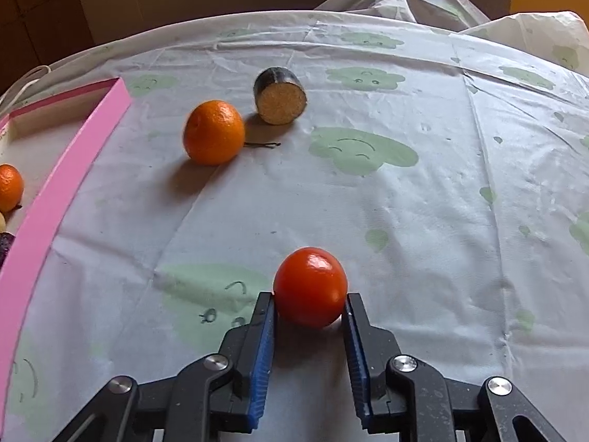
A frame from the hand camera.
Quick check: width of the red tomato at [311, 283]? 2.7 centimeters
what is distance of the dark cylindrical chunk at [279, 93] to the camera 20.0 centimeters
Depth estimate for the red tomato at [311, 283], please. 11.1 centimeters
